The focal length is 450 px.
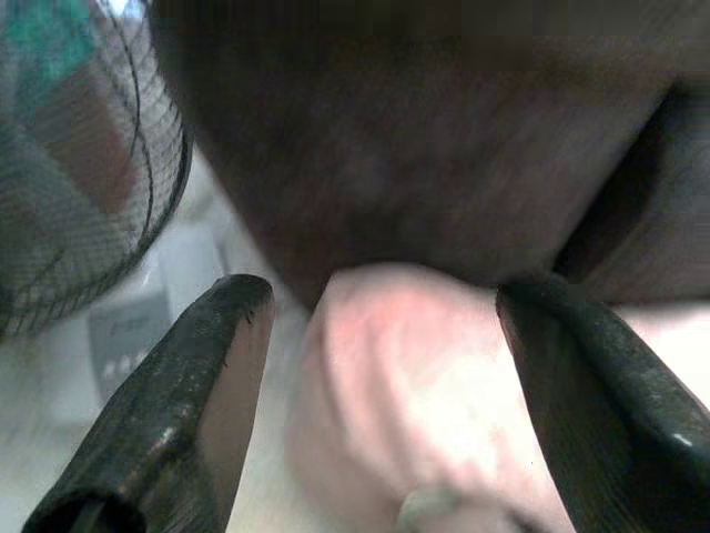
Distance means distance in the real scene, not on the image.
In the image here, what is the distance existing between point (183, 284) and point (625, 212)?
1.636 ft

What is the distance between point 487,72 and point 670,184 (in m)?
0.14

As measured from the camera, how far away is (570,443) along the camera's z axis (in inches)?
2.79

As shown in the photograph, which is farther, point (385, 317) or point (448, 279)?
point (448, 279)

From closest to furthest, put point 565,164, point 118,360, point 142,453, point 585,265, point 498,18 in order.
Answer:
point 142,453
point 498,18
point 565,164
point 585,265
point 118,360

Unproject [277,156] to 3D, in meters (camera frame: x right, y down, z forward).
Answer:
(-0.036, -0.046, 0.198)

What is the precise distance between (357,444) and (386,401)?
0.090ft

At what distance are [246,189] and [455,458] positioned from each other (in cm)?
17.3

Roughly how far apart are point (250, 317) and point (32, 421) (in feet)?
1.98

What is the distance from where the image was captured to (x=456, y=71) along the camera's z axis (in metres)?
0.14

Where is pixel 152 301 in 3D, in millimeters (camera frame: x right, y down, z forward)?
(-256, 51, 551)

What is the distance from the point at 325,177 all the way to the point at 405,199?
0.04 m

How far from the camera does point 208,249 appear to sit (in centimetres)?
60.3

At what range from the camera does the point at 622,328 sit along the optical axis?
2.73 inches

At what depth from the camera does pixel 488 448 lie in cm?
22.7

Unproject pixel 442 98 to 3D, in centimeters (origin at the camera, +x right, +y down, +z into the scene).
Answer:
(2.9, -5.7, 15.6)

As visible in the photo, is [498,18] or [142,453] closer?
[142,453]

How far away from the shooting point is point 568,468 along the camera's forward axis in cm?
7.2

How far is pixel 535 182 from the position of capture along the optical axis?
20.5 centimetres

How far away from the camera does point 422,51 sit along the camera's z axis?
13.4 centimetres

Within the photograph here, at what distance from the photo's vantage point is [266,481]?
48.7cm

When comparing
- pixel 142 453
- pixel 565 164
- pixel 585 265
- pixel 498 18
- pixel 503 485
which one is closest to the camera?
pixel 142 453

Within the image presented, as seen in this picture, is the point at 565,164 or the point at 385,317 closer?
the point at 565,164
